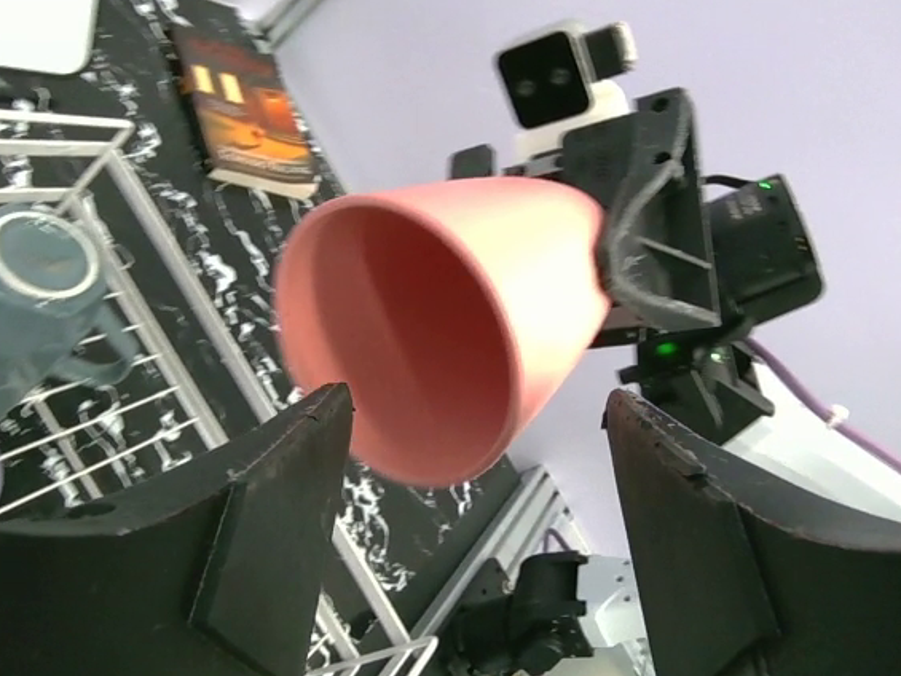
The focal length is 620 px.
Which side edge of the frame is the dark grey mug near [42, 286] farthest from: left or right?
Right
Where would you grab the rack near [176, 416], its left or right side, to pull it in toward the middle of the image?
Right
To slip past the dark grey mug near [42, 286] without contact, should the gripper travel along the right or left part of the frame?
Right
